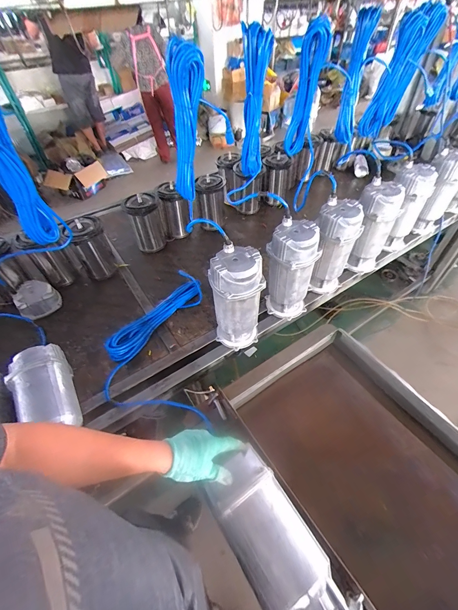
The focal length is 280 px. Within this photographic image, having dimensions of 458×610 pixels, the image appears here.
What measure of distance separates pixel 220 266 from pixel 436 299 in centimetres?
215.3

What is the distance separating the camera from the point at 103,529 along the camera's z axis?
0.999 ft

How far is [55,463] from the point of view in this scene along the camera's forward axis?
40.7 cm

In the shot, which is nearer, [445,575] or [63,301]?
[445,575]

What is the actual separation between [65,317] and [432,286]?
2.314 meters

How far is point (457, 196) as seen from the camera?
4.087 ft

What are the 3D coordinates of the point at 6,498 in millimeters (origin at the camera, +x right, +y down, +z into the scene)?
(-198, 173, 248)

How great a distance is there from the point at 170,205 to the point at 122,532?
1.048 meters

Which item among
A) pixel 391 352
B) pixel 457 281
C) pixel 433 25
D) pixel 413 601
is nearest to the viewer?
pixel 413 601

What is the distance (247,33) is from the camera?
684 millimetres

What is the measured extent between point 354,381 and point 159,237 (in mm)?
925

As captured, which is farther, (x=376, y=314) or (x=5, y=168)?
(x=376, y=314)

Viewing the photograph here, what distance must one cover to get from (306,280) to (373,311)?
3.967 feet

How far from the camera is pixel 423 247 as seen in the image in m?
2.077

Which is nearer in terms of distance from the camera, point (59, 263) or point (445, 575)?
point (445, 575)

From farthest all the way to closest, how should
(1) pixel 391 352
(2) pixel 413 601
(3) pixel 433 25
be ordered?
1. (1) pixel 391 352
2. (3) pixel 433 25
3. (2) pixel 413 601

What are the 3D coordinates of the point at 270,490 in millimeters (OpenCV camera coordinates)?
(76, 337, 504)

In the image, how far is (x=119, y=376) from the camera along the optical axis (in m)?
0.802

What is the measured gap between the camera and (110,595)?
0.254 m

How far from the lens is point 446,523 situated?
2.115 feet

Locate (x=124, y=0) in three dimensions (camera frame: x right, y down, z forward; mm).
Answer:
(-221, -644, 587)

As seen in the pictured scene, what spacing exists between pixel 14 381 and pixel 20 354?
0.076 meters

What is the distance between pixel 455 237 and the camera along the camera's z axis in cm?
172.3
